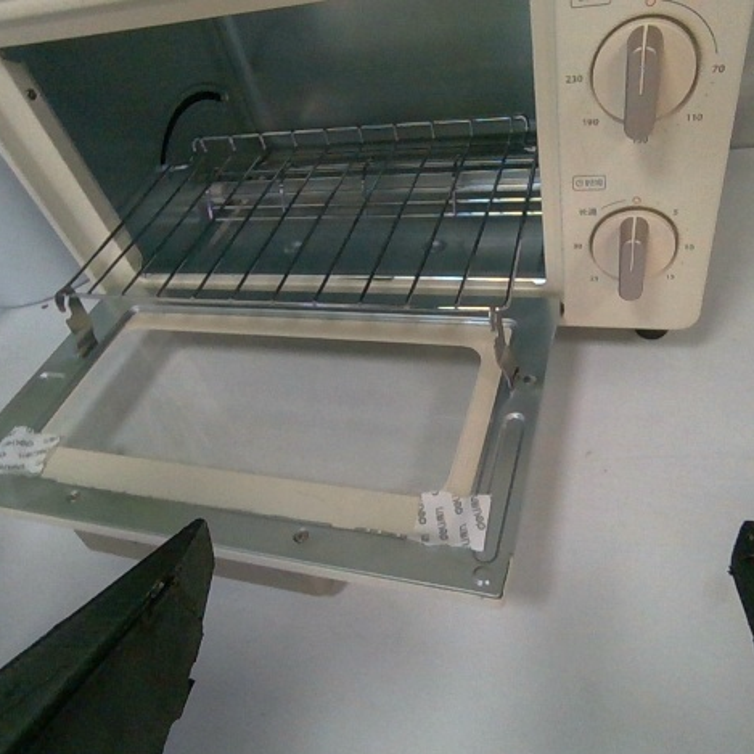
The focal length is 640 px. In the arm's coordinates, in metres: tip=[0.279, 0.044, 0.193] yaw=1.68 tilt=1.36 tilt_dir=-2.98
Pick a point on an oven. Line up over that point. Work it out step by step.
Oven: at (254, 325)
Where the gripper would land: below the image
Error right in the image ≈ -0.120 m
Error up in the image ≈ 0.232 m
Image right, in the arm's axes = (cos(yaw), sin(yaw)) = (cos(1.68), sin(1.68)) = (-0.109, 0.994)
Image up, in the arm's axes = (-sin(yaw), cos(yaw)) = (-0.994, -0.109)
Move = error right × image right + error up × image up = -0.120 × (-0.109, 0.994) + 0.232 × (-0.994, -0.109) = (-0.218, -0.145) m
Target = tip + move = (0.279, 0.044) + (-0.218, -0.145) = (0.061, -0.101) m
Distance to move = √((-0.218)² + (-0.145)²) = 0.262 m
Lined up before the move (within 0.02 m)? 0.262 ≥ 0.02, so no
